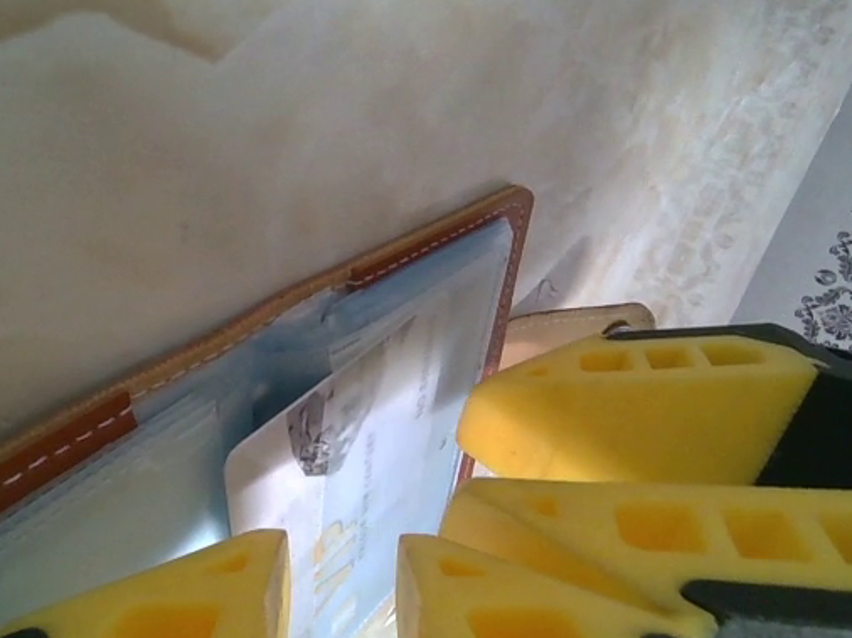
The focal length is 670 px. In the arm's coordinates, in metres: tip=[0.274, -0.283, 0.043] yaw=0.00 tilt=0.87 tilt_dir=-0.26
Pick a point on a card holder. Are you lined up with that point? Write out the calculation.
Card holder: at (108, 492)
Where the gripper would land, going straight down: (262, 498)
Gap right in the image ≈ -0.019 m
Gap up in the image ≈ 0.014 m
Image right, in the arm's axes = (cos(yaw), sin(yaw)) = (cos(0.00), sin(0.00)) = (1.000, 0.000)
Image up, in the arm's axes = (-sin(yaw), cos(yaw)) = (0.000, 1.000)
Move = gap right * image right + gap up * image up = -0.019 * (1.000, 0.000) + 0.014 * (0.000, 1.000) = (-0.019, 0.014) m
Goal = tip + move = (0.274, -0.283) + (-0.019, 0.014) = (0.255, -0.269) m
Distance to move = sqrt((-0.019)^2 + 0.014^2) = 0.024 m
Lined up (within 0.02 m)? 0.024 >= 0.02, so no
